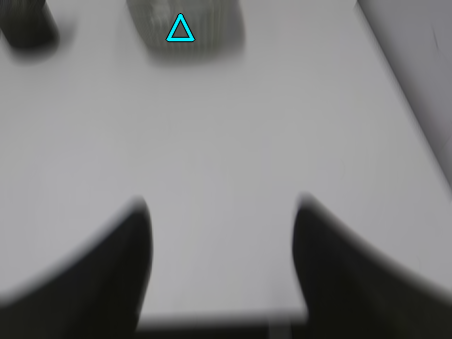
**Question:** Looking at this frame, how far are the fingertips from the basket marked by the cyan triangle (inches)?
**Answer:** 16.8

